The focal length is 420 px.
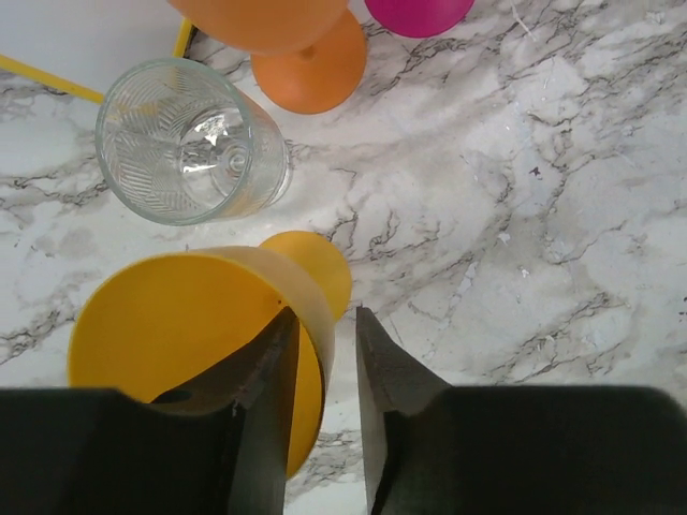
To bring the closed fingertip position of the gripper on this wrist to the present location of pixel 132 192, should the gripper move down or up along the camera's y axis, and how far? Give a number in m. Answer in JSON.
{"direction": "up", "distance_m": 0.049}

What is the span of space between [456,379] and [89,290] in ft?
0.893

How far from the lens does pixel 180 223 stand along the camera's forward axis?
177mm

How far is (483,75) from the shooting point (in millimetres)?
268

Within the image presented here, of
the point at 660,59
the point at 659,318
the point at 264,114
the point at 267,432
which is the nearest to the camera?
the point at 267,432

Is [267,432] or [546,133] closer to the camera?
[267,432]

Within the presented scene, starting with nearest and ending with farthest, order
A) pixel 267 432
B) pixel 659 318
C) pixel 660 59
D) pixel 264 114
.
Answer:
pixel 267 432
pixel 264 114
pixel 660 59
pixel 659 318

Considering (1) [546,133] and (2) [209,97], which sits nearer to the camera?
(2) [209,97]

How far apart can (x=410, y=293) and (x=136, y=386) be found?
0.614 ft

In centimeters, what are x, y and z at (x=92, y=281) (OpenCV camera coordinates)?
(-18.4, 1.4, 30.3)

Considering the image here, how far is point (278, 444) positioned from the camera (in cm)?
10.1

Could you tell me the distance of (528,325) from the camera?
0.288m

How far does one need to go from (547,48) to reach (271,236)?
8.52 inches

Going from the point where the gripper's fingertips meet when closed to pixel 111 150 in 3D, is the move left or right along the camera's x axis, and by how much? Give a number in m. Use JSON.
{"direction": "left", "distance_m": 0.093}

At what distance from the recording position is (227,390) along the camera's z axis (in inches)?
3.06

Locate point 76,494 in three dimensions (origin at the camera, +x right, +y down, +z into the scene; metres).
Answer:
(-0.021, 0.018, 0.032)

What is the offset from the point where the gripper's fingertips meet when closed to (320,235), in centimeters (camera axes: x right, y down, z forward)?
(-1.1, -3.7, 13.9)

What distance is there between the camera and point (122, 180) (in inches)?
7.00

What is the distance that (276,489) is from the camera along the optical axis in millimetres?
99

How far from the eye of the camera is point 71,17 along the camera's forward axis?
21.2 cm

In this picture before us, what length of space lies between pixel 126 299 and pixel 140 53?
0.175 meters

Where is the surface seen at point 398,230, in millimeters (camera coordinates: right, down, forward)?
(35, -22, 284)

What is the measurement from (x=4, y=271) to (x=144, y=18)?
0.212m

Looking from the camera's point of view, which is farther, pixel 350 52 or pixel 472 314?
pixel 472 314

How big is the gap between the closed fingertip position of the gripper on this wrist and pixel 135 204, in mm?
97

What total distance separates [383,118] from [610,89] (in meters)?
0.145

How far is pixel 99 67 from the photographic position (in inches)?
8.99
